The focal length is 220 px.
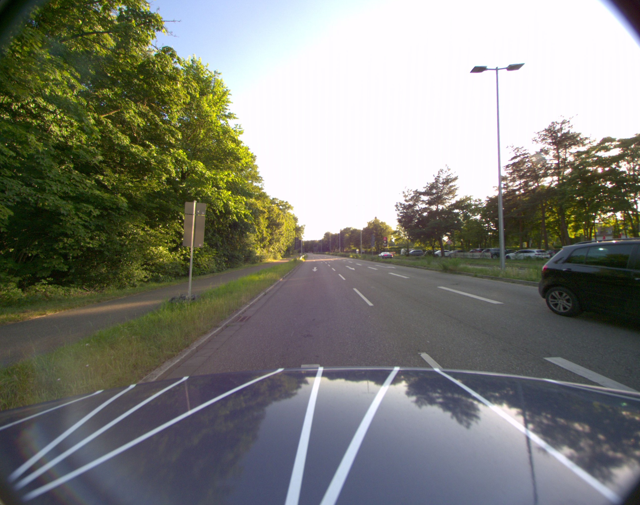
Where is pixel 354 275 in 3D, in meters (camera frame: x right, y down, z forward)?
(2.29, 1.37, 15.30)

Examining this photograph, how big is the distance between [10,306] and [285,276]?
1069 centimetres

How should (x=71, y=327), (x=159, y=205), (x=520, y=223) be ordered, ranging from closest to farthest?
(x=71, y=327) → (x=159, y=205) → (x=520, y=223)

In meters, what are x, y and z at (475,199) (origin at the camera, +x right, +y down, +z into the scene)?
(41.10, -14.68, 59.69)

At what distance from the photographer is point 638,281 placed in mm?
3730

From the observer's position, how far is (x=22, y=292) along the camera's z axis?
717 centimetres

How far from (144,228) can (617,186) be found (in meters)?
47.9

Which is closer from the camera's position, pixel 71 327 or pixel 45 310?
pixel 71 327

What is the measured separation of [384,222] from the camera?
7880 centimetres

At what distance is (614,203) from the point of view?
26.3 m

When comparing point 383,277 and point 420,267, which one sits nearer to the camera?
point 383,277

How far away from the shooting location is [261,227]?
28.8 meters

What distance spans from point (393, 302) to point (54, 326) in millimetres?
8490

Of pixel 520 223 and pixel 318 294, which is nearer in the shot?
pixel 318 294

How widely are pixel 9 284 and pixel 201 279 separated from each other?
6426mm

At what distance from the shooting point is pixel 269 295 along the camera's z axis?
358 inches

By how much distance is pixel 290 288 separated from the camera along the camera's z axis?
10657 millimetres

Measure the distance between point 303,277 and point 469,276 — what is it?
31.4 feet

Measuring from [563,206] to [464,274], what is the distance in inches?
1328

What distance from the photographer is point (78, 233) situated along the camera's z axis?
7376 mm

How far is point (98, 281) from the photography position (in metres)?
8.54

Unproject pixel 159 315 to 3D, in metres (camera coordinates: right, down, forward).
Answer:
(-3.65, 1.38, 5.09)

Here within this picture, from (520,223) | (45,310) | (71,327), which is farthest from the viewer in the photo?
(520,223)
